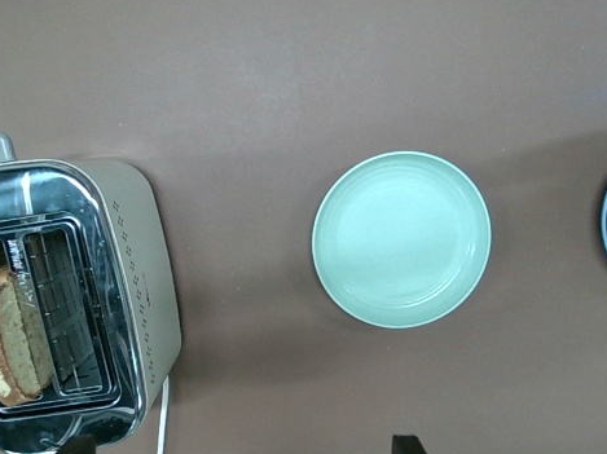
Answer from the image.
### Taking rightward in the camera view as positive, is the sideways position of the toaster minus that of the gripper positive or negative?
negative

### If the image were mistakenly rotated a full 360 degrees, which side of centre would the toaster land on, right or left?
left

